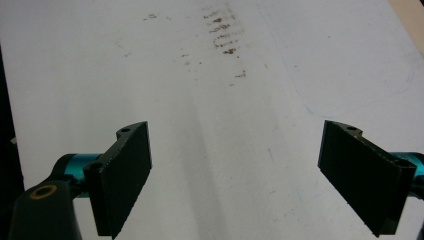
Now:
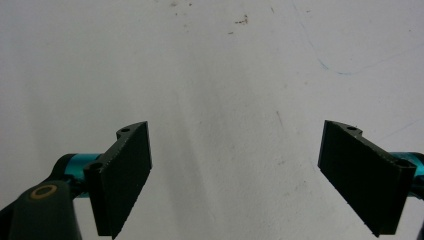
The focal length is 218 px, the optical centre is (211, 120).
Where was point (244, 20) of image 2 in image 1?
[242, 74]
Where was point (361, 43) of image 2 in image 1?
[342, 92]
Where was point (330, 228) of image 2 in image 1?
out of view
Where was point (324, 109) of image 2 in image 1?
[309, 148]
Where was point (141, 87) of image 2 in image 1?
[159, 127]
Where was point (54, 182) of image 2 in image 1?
on the gripper
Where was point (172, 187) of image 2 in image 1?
[180, 209]
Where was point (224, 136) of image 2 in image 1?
[224, 168]
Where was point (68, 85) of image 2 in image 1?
[105, 125]
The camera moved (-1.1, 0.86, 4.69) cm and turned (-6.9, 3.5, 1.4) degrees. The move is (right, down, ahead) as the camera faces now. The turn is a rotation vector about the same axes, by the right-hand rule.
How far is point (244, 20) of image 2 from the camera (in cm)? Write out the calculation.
Same point in image 1: (242, 74)
Lens distortion: small
Corrected for the turn = (242, 74) rotated by (6.9, -3.5, -1.4) degrees = (228, 46)
Shift in y = 46 - 20 = 26 px
Pixels from centre = 46 - 120 = -74 px
Depth = (focal length * move down - pixels from centre * move ahead) / shift = (218 * 0.86 - (-74) * 4.69) / 26 = (187.48 - (-347.06)) / 26 = 534.54 / 26 = 20.6 cm
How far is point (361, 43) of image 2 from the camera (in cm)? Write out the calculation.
Same point in image 1: (342, 92)
Lens distortion: small
Corrected for the turn = (342, 92) rotated by (6.9, -3.5, -1.4) degrees = (326, 63)
Shift in x = 326 - 361 = -35 px
Pixels from centre = 326 - 211 = 115 px
Depth = (focal length * move right - pixels from centre * move ahead) / shift = (218 * (-1.1) - 115 * 4.69) / (-35) = (-239.8 - 539.35) / (-35) = -779.15 / (-35) = 22.3 cm
